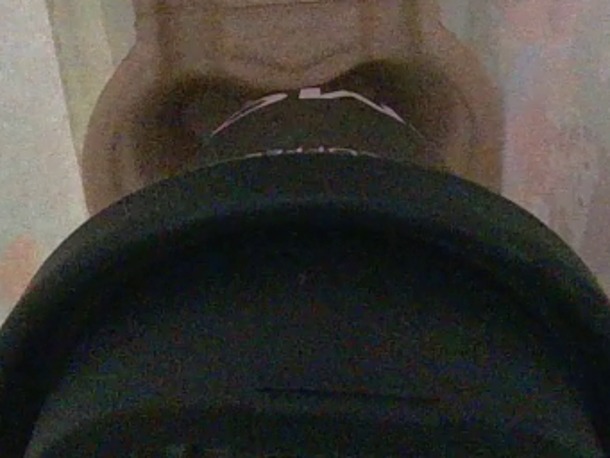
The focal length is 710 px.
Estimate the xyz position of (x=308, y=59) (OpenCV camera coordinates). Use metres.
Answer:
(0.001, -0.040, 0.169)

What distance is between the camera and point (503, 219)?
7.5cm

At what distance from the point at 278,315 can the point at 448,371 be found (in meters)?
0.017

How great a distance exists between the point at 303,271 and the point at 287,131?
0.057m

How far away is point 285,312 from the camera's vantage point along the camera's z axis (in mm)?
69

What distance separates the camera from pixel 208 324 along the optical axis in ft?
0.227

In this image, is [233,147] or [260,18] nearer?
[233,147]

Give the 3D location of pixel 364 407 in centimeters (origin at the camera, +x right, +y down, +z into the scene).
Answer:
(0.5, 1.6, 6.1)

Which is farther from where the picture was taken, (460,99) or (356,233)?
(460,99)

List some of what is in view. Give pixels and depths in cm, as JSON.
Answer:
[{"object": "takeout coffee", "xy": [321, 365], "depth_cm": 6.3}]

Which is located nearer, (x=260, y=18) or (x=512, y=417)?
(x=512, y=417)

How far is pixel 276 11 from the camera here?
165mm

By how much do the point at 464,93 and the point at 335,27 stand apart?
3.6 centimetres

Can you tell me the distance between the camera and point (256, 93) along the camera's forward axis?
0.174 m

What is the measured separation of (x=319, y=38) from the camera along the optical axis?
167mm

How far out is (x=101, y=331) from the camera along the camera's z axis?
0.250ft

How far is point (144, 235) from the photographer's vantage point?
0.074 m
